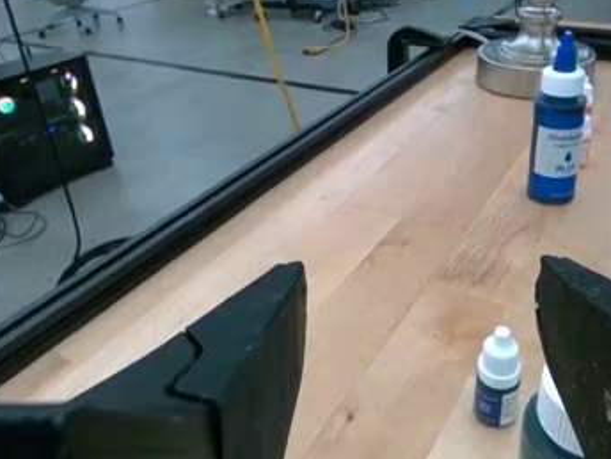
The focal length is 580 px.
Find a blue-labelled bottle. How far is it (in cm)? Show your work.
Location: (558, 120)
Endpoints: (552, 204), (565, 33)
Size in pixels = sqrt((565 - 552)^2 + (204 - 33)^2) = 171 px
Actual size ≈ 11.6 cm
Distance = focal length * actual size / size in pixels = 580 * 11.6 / 171 = 39.3 cm
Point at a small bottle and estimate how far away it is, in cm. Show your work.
Location: (498, 362)
Endpoints: (494, 426), (501, 326)
Size in pixels = sqrt((501 - 494)^2 + (426 - 326)^2) = 100 px
Actual size ≈ 4.4 cm
Distance = focal length * actual size / size in pixels = 580 * 4.4 / 100 = 25.5 cm
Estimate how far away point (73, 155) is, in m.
1.928
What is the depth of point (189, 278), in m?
0.342
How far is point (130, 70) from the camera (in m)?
2.869
